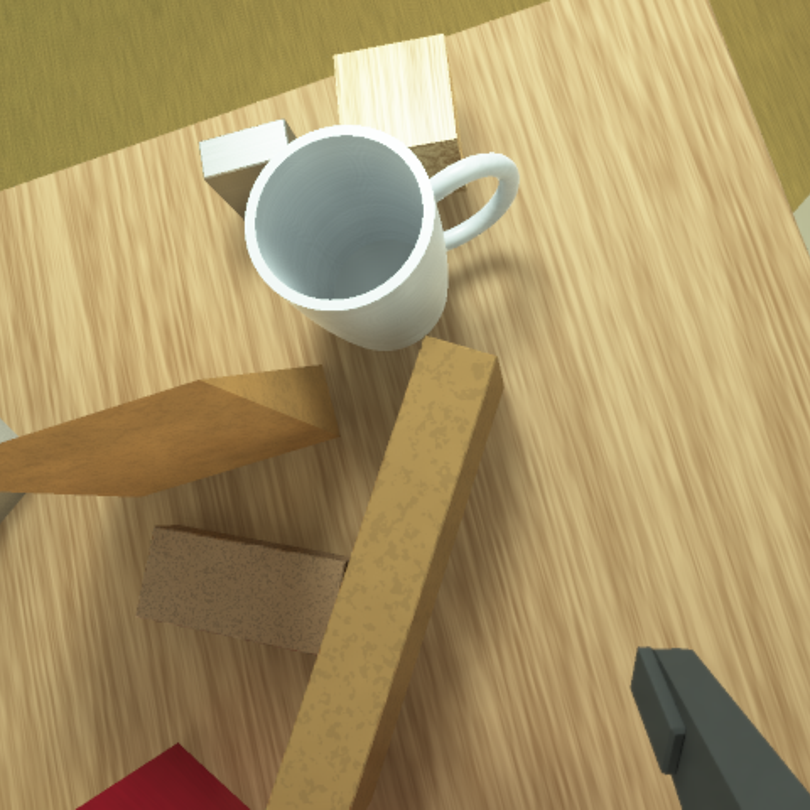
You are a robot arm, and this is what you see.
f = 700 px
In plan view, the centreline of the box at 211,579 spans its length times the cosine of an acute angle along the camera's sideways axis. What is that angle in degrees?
10
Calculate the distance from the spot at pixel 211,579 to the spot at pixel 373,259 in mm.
190
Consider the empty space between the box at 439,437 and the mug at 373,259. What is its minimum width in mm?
15
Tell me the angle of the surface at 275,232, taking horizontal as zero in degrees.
89
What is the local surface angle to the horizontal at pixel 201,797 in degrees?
90
